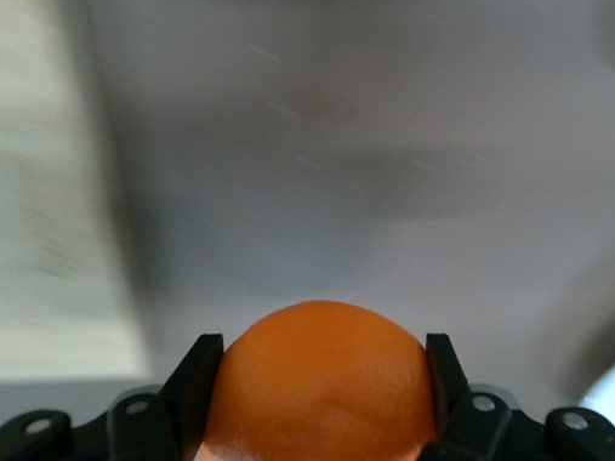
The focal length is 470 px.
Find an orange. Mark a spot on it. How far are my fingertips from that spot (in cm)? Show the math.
Where the fingertips would meet: pixel (323, 352), depth ≈ 16.4 cm
Orange: pixel (326, 381), depth ≈ 12.1 cm
Ahead = object depth - fingertip depth = 12.1 - 16.4 = -4.3 cm
Right of the fingertips ≈ 0.4 cm
Down from the fingertips ≈ -0.9 cm
Distance = √(ahead² + right² + down²) = √((-4.3)² + 0.4² + (-0.9)²) = 4.4 cm
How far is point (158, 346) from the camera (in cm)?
28.2
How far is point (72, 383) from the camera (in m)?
0.29
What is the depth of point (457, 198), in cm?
24.0
